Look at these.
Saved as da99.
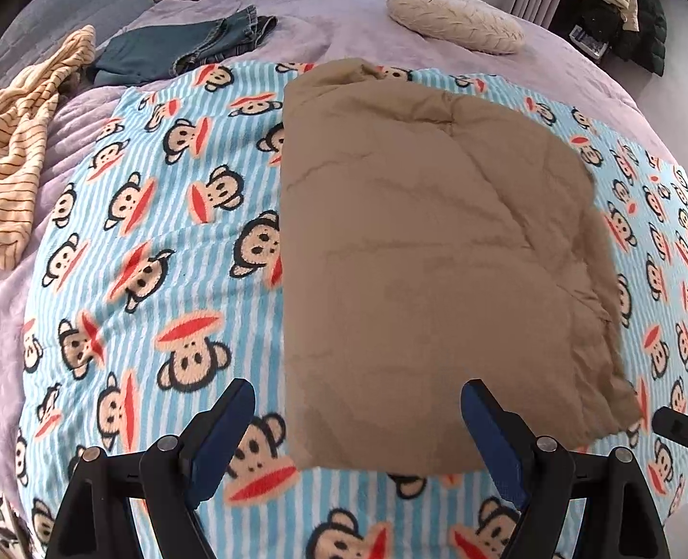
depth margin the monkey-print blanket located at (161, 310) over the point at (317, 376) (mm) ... 86
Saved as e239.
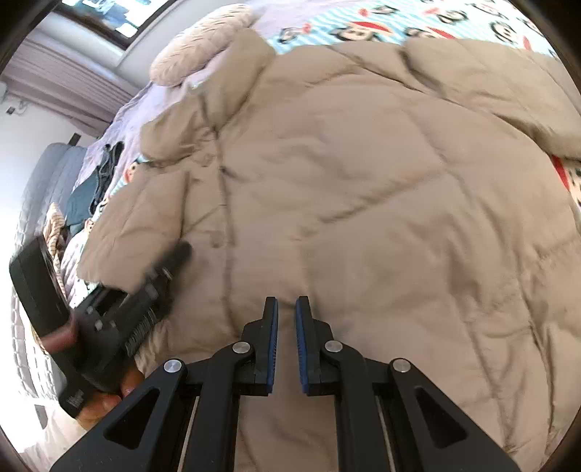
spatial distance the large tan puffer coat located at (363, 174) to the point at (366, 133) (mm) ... 40
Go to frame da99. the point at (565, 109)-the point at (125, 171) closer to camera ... point at (125, 171)
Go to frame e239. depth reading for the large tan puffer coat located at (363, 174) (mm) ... 144
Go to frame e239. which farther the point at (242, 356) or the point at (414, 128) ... point at (414, 128)
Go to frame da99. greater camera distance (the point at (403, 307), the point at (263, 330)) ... point at (263, 330)
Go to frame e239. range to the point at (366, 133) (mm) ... 152
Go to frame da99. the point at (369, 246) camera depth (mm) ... 177
